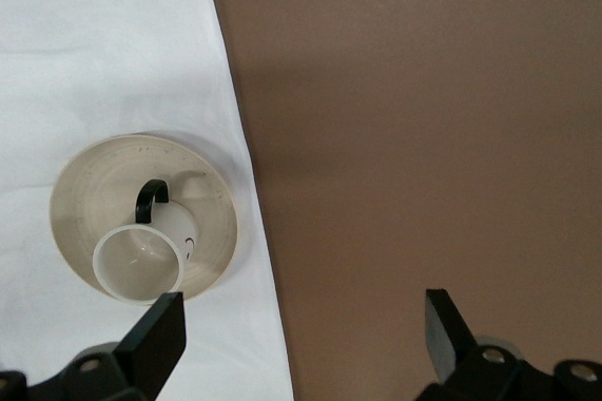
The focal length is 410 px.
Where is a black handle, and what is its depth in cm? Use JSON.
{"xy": [155, 190], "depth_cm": 45.4}
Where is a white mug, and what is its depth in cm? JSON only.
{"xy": [141, 258], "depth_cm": 52.4}
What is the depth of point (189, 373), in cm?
58.2
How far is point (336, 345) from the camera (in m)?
0.585
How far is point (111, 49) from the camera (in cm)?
46.9
